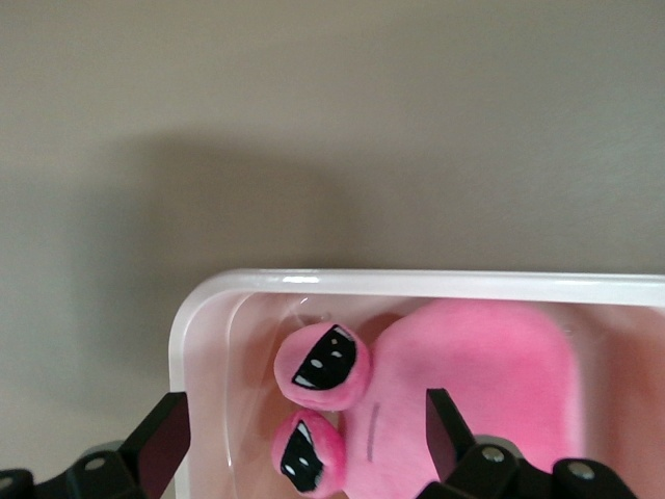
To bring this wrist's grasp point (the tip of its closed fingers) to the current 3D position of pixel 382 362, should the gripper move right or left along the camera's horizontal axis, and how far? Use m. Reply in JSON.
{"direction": "right", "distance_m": 0.046}

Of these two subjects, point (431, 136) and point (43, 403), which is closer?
point (431, 136)

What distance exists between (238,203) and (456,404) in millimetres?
269

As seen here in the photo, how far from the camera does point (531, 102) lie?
31.4cm

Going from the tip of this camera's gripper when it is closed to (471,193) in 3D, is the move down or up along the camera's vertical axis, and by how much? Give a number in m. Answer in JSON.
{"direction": "up", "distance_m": 0.107}

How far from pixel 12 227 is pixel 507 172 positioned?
578 millimetres

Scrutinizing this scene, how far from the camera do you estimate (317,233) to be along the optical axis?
1.242 feet

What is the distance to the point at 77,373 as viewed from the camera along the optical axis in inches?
19.14

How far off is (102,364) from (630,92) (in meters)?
0.58

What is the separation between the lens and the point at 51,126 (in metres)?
0.47

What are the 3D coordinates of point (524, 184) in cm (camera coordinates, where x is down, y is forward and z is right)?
(-5.3, 32.1, 15.2)

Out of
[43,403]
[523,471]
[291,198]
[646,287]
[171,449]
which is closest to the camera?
[523,471]

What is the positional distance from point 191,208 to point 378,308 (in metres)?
0.22

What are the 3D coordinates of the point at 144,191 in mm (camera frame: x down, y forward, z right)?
(-65, 437, -207)

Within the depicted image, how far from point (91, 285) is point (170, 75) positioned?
0.26m

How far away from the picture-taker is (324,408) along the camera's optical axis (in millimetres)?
282

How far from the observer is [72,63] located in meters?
0.45

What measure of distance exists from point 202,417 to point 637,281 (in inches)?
10.71

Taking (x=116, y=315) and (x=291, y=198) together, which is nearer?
(x=291, y=198)

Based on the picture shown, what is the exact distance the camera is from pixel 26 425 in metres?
0.52

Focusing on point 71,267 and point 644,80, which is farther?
point 71,267

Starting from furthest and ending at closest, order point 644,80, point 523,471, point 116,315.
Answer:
1. point 116,315
2. point 644,80
3. point 523,471

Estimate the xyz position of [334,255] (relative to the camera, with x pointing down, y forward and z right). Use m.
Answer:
(0.004, 0.375, -0.001)

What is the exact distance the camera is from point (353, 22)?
353 mm

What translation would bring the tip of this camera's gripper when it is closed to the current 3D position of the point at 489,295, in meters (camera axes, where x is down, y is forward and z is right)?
(-0.038, 0.033, 0.087)

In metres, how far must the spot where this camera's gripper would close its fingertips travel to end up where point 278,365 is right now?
0.13

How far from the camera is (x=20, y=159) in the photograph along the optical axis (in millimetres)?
493
